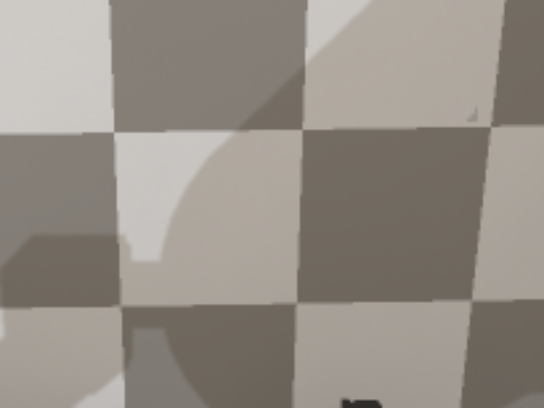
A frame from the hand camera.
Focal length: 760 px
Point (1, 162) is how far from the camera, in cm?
About 13.7 centimetres from the camera.
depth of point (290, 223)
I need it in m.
Maybe 0.148 metres.
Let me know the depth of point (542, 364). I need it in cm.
That's 16.3 centimetres.
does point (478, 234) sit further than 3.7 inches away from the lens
yes
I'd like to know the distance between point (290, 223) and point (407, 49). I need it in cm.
approx 3.8 centimetres
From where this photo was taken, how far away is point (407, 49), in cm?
Roughly 14.2 centimetres from the viewpoint.
